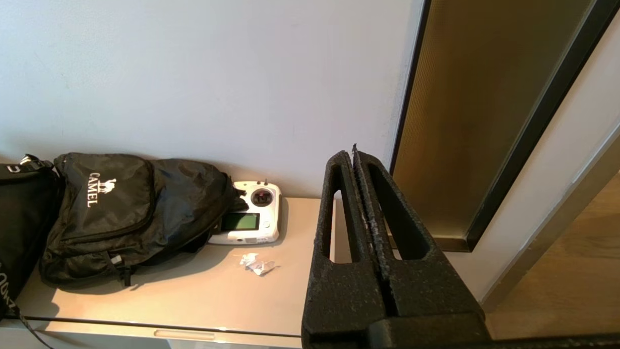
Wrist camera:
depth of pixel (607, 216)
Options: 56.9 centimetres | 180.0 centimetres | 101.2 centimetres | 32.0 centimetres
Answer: 180.0 centimetres
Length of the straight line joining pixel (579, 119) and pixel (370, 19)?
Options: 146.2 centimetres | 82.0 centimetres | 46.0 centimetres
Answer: 46.0 centimetres
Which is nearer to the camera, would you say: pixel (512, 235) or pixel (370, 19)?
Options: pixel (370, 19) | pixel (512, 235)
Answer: pixel (370, 19)
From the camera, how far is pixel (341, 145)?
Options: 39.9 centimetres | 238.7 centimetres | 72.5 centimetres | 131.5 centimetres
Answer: 72.5 centimetres
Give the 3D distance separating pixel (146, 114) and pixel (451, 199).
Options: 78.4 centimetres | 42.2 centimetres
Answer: 78.4 centimetres
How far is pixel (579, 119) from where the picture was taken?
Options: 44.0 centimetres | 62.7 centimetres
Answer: 62.7 centimetres
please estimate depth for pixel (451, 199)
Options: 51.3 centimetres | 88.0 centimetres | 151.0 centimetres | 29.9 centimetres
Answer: 88.0 centimetres
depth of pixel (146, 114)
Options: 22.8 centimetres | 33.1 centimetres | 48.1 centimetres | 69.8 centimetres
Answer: 69.8 centimetres
